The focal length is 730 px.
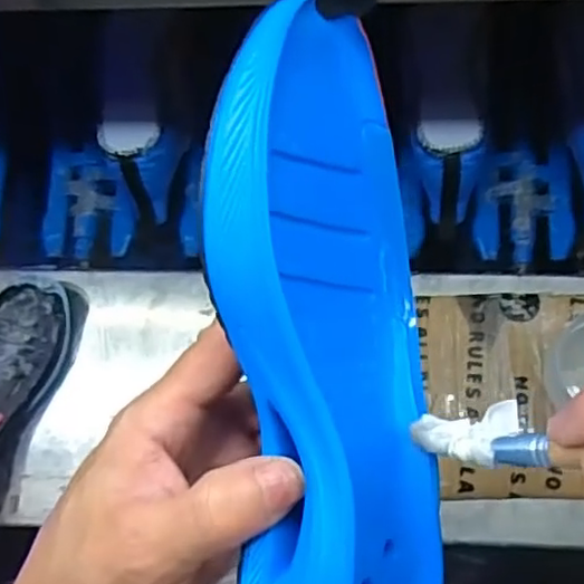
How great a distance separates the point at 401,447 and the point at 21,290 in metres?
0.51

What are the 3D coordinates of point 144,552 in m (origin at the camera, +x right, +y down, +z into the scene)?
(-0.046, 0.082, 0.225)

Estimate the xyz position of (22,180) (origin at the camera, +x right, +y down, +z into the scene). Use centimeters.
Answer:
(-27.3, -11.0, 78.7)

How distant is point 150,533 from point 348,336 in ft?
0.32

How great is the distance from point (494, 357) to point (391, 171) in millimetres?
389

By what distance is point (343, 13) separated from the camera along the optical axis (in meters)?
0.26

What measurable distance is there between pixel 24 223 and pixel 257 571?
62.6cm

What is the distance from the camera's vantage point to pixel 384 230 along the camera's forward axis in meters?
0.29

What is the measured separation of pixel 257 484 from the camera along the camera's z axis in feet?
0.74

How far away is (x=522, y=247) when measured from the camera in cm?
69.9

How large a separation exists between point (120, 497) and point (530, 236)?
54.9 centimetres

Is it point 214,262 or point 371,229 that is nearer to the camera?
point 214,262

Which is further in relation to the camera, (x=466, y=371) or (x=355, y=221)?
(x=466, y=371)

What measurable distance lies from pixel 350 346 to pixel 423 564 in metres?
0.09

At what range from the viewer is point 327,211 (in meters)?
0.27

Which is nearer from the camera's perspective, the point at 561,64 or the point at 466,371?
the point at 466,371

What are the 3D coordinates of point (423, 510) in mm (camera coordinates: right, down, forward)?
(50, 82, 266)

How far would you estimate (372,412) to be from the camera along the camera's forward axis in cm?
26.9

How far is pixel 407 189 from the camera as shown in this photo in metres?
0.71

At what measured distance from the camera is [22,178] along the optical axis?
789mm

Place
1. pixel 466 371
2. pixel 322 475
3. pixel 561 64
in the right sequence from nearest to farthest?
pixel 322 475 < pixel 466 371 < pixel 561 64

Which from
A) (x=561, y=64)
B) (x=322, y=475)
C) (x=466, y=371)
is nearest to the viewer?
(x=322, y=475)

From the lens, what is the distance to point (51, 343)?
2.248 ft
